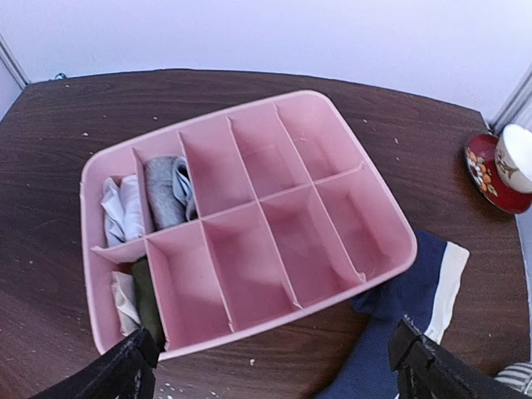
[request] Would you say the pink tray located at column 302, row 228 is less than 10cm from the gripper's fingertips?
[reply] nope
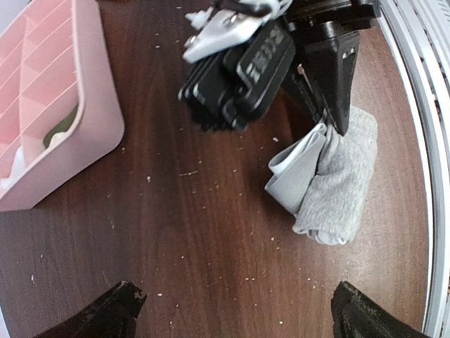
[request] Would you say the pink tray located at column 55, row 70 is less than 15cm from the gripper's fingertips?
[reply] nope
